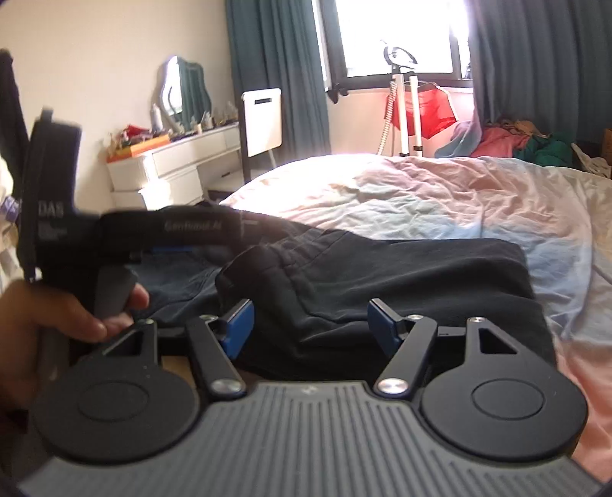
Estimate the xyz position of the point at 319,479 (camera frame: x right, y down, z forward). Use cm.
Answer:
(0.1, 3.9, 3.4)

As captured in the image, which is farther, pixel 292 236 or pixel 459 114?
pixel 459 114

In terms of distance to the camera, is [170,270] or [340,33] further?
[340,33]

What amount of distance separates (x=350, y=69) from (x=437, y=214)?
1.836m

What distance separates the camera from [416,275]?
0.254 metres

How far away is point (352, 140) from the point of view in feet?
6.301

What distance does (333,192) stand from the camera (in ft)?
1.958

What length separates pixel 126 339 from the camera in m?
0.072

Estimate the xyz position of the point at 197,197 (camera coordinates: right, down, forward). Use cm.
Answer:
(-60.7, -22.6, 142.9)

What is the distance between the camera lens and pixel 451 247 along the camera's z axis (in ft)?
0.953

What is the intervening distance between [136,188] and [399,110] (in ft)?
4.242

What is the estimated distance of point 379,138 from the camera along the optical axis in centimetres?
182.4

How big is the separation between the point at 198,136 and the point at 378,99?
119.5 cm

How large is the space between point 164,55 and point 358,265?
196.5 centimetres

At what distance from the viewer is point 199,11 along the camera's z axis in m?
1.541

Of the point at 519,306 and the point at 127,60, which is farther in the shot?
the point at 127,60

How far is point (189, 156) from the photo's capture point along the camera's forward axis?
1.332m

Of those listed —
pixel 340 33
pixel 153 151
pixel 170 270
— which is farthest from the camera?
pixel 340 33

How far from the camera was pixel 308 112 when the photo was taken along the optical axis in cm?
191.0

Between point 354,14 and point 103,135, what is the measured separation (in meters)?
1.883

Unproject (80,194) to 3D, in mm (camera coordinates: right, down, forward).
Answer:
(-1198, -231, 1106)

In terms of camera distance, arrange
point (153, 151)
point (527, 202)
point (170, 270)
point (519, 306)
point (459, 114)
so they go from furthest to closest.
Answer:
point (459, 114), point (153, 151), point (527, 202), point (170, 270), point (519, 306)

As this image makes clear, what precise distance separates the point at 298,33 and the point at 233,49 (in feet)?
1.989
